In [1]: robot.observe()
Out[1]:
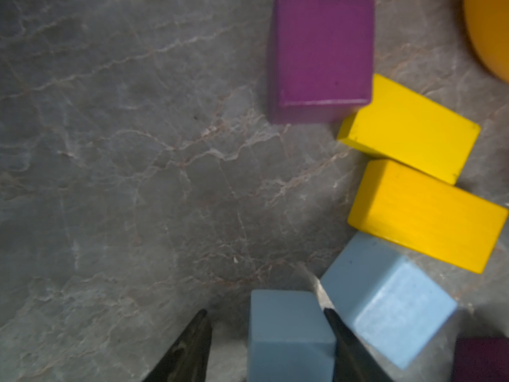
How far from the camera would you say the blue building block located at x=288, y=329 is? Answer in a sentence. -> The camera depth at the blue building block located at x=288, y=329 is 74 millimetres.
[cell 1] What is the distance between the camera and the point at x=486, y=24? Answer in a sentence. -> The image puts the point at x=486, y=24 at a depth of 72 millimetres.
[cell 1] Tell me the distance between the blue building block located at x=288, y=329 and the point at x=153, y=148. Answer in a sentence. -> Measured point to point, the blue building block located at x=288, y=329 and the point at x=153, y=148 are 84 millimetres apart.
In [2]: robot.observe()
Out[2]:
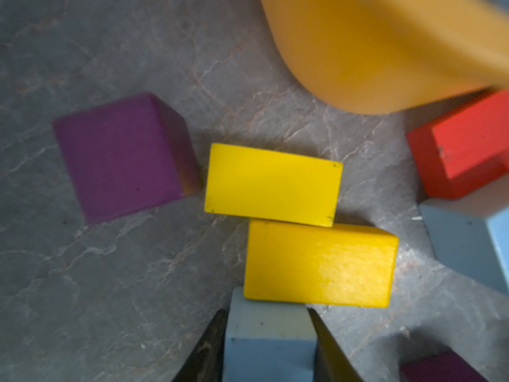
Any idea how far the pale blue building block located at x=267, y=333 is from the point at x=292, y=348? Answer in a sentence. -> The direct distance between the pale blue building block located at x=267, y=333 and the point at x=292, y=348 works out to 9 millimetres.
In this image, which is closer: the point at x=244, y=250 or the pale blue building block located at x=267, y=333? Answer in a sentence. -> From the camera's viewpoint, the closer of the point at x=244, y=250 and the pale blue building block located at x=267, y=333 is the pale blue building block located at x=267, y=333.
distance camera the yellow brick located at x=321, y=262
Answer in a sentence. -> The z-distance from the camera to the yellow brick located at x=321, y=262 is 81 millimetres.
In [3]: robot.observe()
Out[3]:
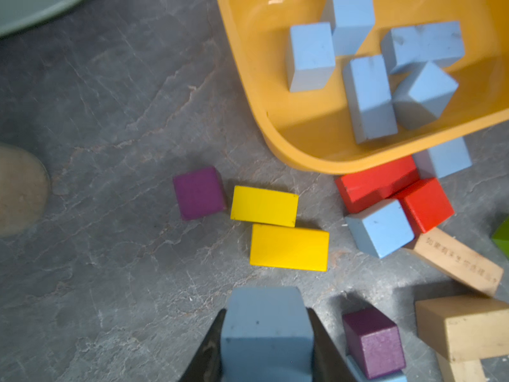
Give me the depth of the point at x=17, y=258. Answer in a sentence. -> The estimated depth of the point at x=17, y=258 from the camera is 170 millimetres.
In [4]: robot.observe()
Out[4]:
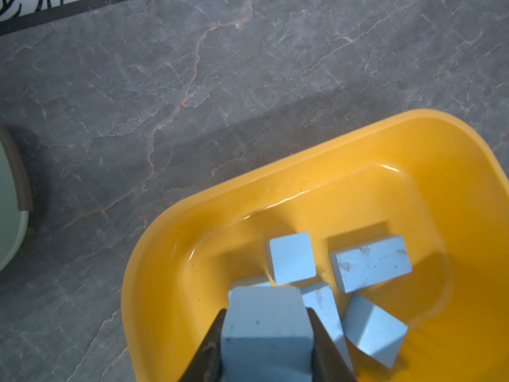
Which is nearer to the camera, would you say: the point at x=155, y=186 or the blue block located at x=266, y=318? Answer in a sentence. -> The nearer to the camera, of the point at x=155, y=186 and the blue block located at x=266, y=318, is the blue block located at x=266, y=318.
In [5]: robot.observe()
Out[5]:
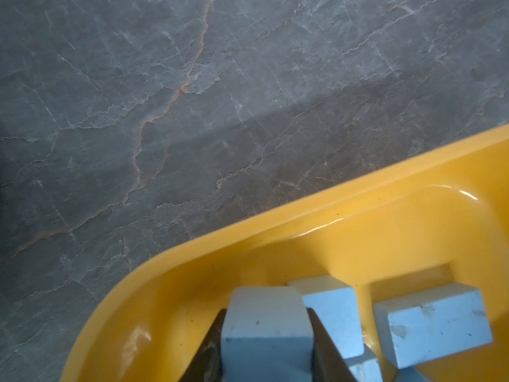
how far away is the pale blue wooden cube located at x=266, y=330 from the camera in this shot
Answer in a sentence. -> Seen from the camera, the pale blue wooden cube located at x=266, y=330 lies at a depth of 71 millimetres.
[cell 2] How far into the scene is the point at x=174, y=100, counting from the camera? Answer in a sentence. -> Seen from the camera, the point at x=174, y=100 lies at a depth of 89 millimetres.
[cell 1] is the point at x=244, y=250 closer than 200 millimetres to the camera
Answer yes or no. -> yes
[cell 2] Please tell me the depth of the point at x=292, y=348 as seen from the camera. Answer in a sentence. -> The estimated depth of the point at x=292, y=348 from the camera is 68 millimetres.
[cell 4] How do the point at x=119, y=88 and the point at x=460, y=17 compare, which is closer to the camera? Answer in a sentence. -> Of the point at x=119, y=88 and the point at x=460, y=17, the shallower in depth is the point at x=119, y=88.
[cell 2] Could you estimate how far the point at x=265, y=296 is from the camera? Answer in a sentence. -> From the lens, the point at x=265, y=296 is about 82 millimetres away.
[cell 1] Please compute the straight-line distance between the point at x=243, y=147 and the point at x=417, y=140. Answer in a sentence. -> The distance from the point at x=243, y=147 to the point at x=417, y=140 is 70 millimetres.
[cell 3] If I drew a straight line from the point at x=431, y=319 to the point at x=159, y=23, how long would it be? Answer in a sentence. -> The Euclidean distance from the point at x=431, y=319 to the point at x=159, y=23 measures 310 millimetres.
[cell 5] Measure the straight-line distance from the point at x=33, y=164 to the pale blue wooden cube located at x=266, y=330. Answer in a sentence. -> The distance separating the point at x=33, y=164 and the pale blue wooden cube located at x=266, y=330 is roughly 167 millimetres.
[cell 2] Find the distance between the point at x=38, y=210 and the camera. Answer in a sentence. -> By my estimate, the point at x=38, y=210 is 92 millimetres from the camera.
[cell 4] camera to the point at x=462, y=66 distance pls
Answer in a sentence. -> By my estimate, the point at x=462, y=66 is 226 millimetres from the camera.
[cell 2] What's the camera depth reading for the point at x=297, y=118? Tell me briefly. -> The point at x=297, y=118 is at a depth of 90 millimetres.
